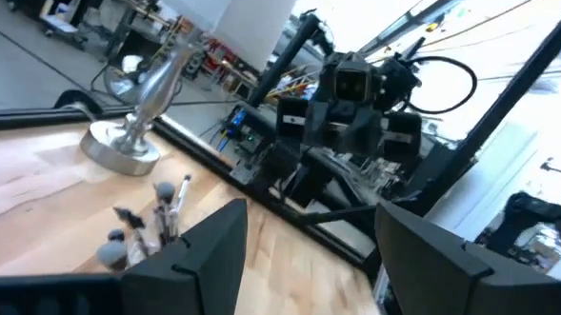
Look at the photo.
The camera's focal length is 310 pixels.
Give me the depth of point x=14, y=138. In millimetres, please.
Approx. 384 millimetres
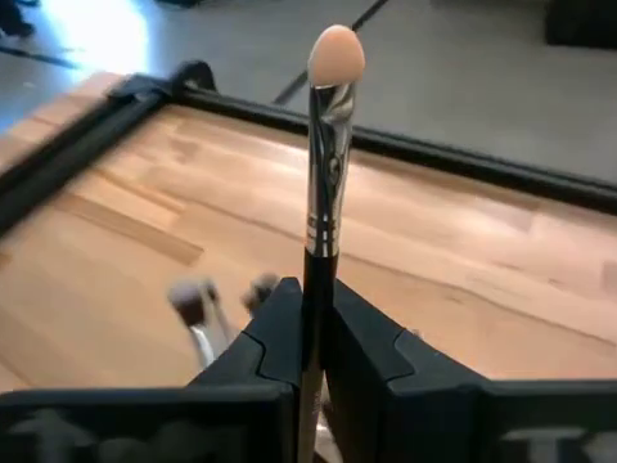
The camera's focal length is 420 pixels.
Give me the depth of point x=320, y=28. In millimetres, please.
Approx. 2639 millimetres
